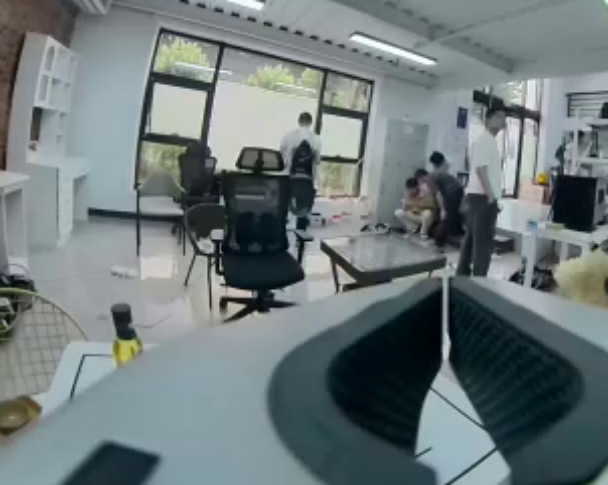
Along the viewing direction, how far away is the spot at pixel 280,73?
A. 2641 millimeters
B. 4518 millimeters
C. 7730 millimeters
B
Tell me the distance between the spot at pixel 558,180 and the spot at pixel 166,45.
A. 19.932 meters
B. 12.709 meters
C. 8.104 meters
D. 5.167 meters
D
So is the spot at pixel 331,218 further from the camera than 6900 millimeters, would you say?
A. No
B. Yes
A
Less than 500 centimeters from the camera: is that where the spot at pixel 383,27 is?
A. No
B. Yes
B
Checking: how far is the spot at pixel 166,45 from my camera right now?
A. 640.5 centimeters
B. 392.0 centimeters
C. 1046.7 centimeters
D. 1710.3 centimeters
B
